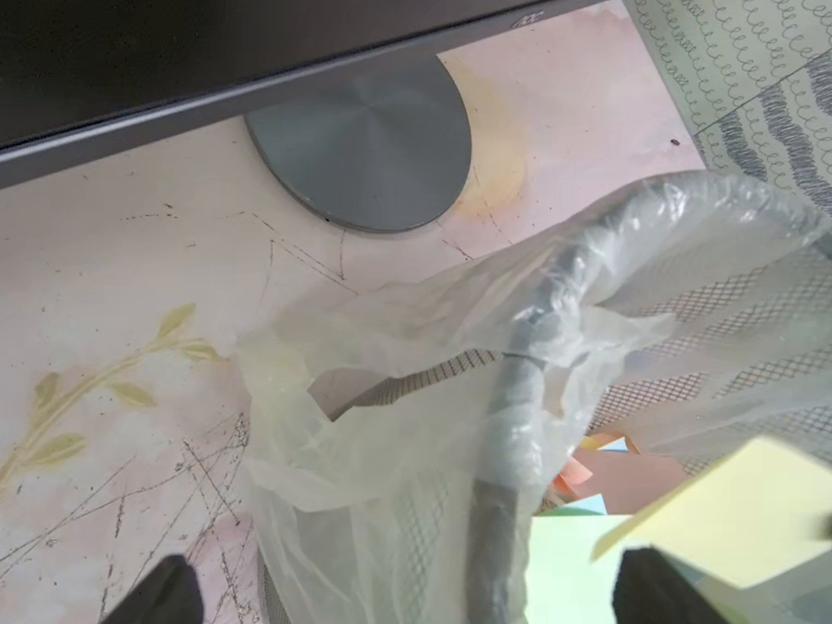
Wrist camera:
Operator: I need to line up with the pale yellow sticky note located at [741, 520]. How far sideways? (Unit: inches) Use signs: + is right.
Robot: +4.1
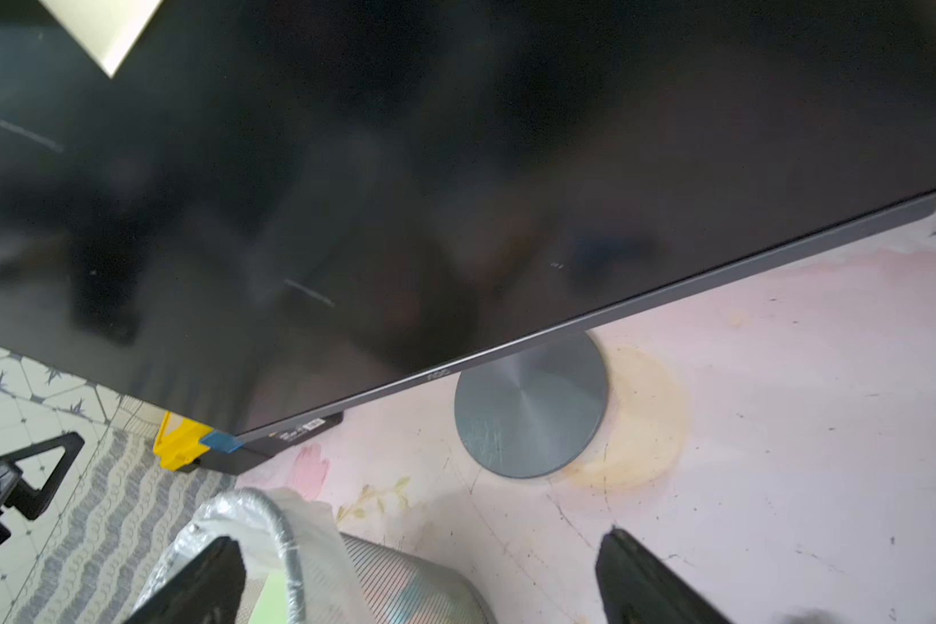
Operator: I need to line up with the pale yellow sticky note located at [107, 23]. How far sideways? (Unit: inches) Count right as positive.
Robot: -4.5
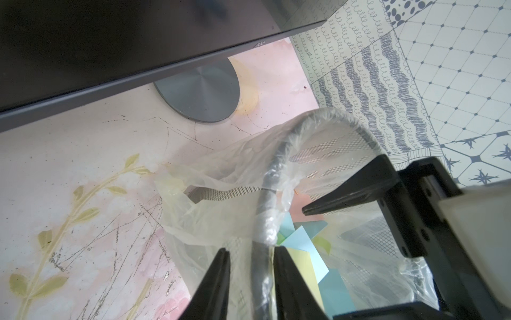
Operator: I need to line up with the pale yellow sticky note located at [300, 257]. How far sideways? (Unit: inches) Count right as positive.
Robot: +2.1
